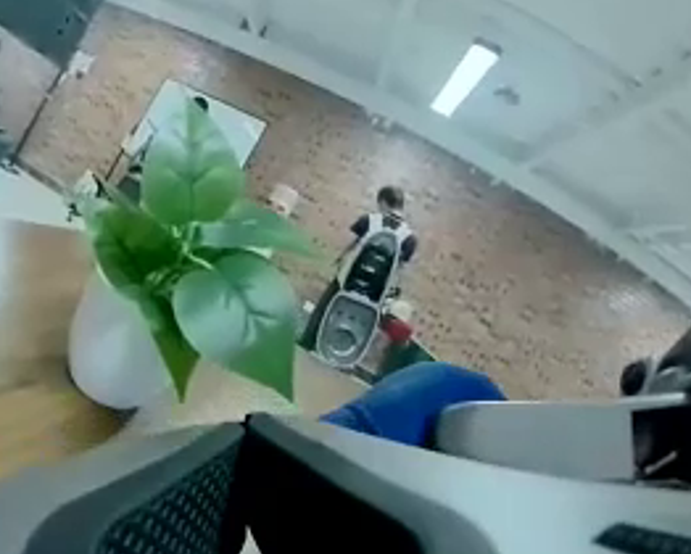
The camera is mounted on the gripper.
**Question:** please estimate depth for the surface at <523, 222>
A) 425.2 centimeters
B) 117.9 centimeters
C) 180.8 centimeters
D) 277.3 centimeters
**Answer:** A) 425.2 centimeters

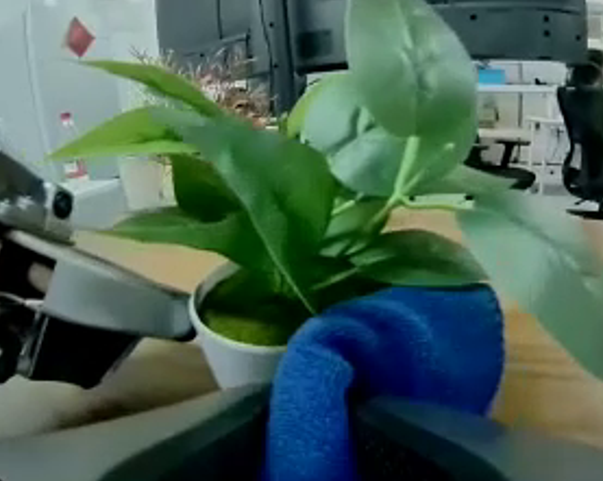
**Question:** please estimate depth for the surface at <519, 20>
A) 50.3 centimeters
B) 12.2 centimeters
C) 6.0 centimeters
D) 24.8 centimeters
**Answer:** A) 50.3 centimeters

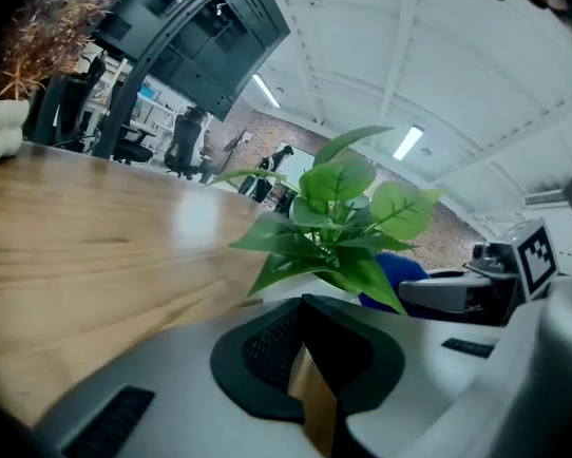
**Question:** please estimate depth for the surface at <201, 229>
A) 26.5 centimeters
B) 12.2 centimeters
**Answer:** A) 26.5 centimeters

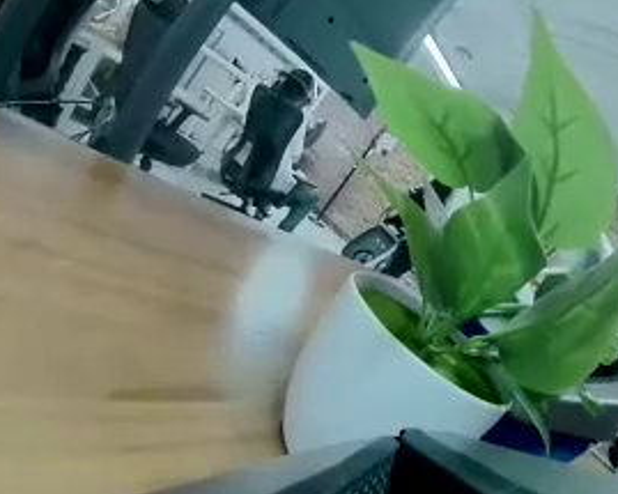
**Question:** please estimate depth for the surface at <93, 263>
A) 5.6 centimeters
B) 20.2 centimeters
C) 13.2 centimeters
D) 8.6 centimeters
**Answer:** B) 20.2 centimeters

